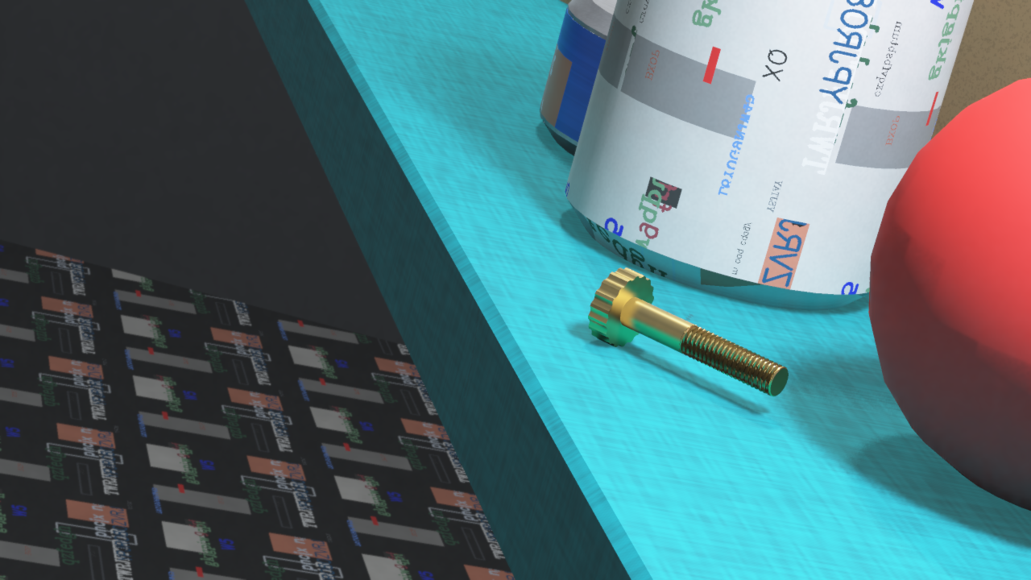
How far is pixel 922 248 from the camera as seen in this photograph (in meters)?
0.476

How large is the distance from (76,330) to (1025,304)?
2.872 meters

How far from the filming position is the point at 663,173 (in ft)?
1.889

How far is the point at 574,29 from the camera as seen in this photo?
0.666 meters

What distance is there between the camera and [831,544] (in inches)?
17.89

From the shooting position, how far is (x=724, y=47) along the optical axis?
56.6cm

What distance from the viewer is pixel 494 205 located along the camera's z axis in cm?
60.6

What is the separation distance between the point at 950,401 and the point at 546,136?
0.735ft

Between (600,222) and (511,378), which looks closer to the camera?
(511,378)

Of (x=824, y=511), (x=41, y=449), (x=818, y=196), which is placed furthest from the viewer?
(x=41, y=449)

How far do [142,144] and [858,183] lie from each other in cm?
296.0

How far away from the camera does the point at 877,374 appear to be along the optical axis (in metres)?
0.557

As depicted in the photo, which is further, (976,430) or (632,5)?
(632,5)

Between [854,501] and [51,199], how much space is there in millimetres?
3097

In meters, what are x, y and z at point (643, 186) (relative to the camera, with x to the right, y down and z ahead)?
(0.026, -0.021, 0.579)

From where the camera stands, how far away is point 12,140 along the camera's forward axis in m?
3.488

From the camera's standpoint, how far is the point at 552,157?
66.3cm

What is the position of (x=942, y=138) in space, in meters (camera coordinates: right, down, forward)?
(0.074, -0.026, 0.490)

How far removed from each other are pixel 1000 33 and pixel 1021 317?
0.874ft

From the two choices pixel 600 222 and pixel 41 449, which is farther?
pixel 41 449

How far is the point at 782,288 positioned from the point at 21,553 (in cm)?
213.1

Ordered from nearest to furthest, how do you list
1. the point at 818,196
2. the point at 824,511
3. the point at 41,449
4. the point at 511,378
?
the point at 824,511, the point at 511,378, the point at 818,196, the point at 41,449

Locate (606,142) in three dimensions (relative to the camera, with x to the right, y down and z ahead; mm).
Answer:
(19, -31, 587)
